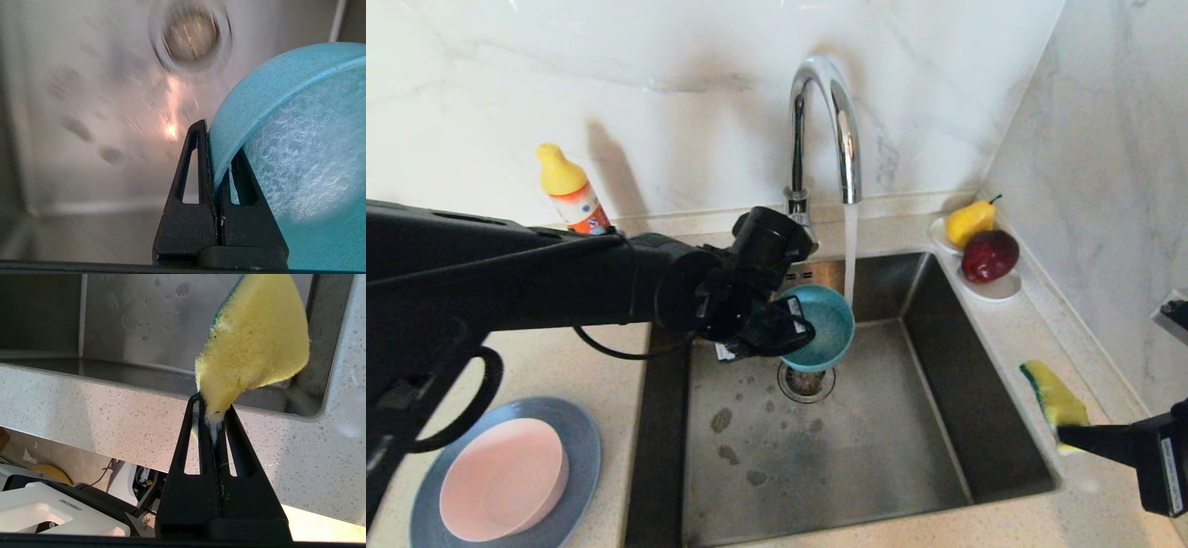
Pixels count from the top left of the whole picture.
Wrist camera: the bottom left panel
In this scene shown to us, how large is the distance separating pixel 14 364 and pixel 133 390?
0.754 ft

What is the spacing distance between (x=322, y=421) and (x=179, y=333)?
0.333 metres

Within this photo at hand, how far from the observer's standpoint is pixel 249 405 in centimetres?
28.6

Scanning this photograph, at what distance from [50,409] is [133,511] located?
0.263 metres

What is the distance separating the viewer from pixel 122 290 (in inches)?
20.55

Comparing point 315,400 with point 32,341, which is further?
point 32,341

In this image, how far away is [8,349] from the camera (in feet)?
1.466

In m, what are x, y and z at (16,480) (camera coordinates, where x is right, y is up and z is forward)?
(-0.291, -0.122, 0.427)

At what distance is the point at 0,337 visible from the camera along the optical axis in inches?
16.97

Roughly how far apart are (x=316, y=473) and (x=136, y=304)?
0.459m

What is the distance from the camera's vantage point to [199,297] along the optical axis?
47.1 cm

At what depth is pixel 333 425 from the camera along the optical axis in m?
0.246

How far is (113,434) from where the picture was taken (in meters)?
0.334

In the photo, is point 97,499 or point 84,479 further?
point 84,479

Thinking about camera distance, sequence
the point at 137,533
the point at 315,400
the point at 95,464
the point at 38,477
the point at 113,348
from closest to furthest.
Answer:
the point at 315,400, the point at 137,533, the point at 38,477, the point at 113,348, the point at 95,464

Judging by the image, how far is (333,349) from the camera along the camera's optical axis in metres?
0.250

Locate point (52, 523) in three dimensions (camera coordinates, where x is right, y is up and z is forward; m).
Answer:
(-0.216, -0.186, 0.403)
